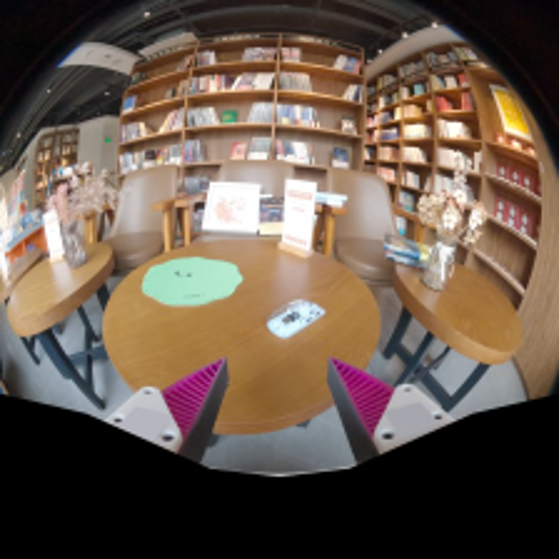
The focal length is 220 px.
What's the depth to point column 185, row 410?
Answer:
85 mm.
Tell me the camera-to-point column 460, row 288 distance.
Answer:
541 mm.
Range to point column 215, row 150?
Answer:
1992 mm.
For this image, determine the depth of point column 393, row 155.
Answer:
2795 mm.
